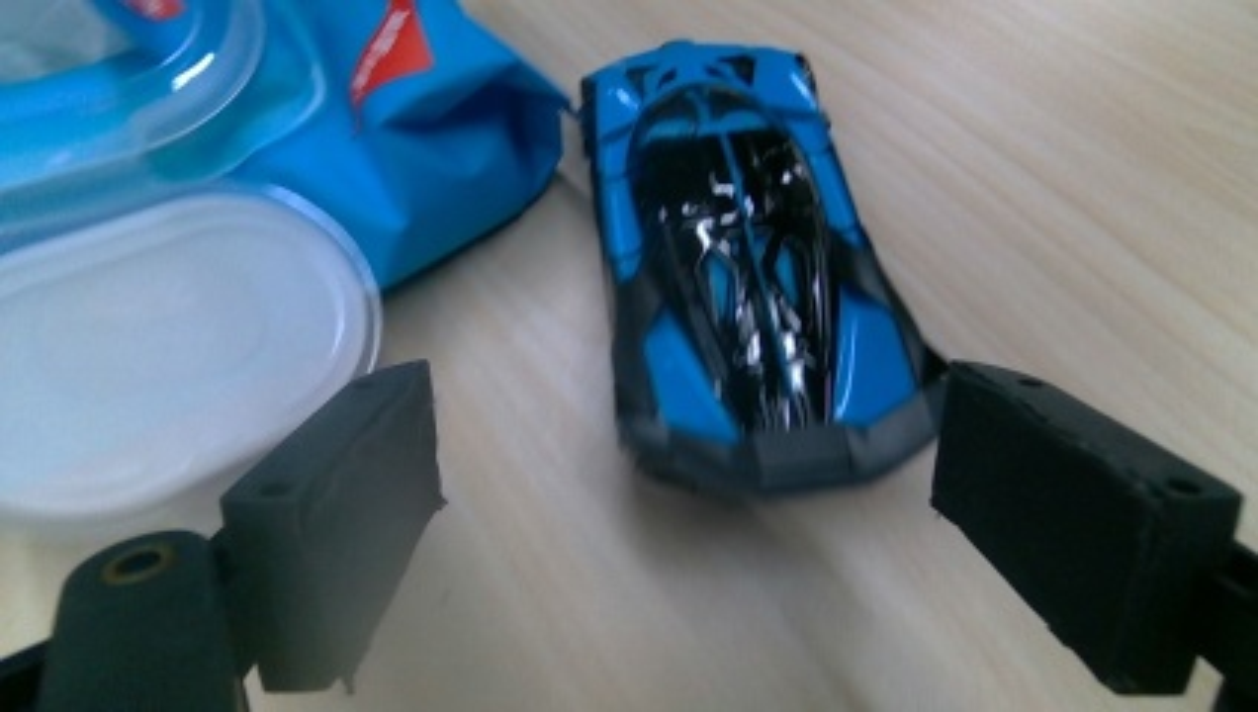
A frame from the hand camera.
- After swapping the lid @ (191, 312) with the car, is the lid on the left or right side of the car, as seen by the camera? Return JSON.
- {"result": "right"}
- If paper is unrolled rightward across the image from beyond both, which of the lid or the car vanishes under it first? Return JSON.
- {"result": "the lid"}
